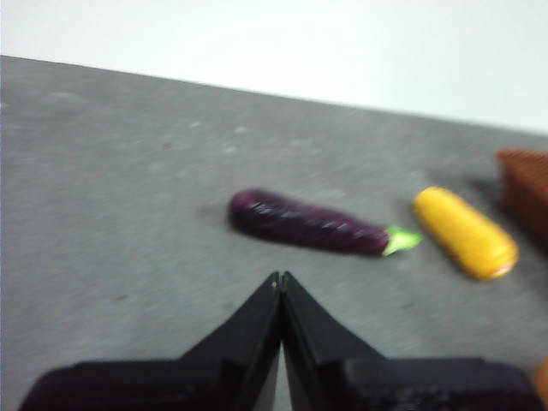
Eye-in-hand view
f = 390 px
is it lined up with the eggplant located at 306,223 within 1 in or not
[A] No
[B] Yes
[A] No
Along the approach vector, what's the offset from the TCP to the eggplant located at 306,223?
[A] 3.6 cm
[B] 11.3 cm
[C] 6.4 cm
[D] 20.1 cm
[D] 20.1 cm
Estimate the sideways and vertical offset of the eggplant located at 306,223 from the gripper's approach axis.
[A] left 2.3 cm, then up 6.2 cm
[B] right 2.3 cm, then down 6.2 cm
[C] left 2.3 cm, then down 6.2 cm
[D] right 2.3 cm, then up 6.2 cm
[B] right 2.3 cm, then down 6.2 cm
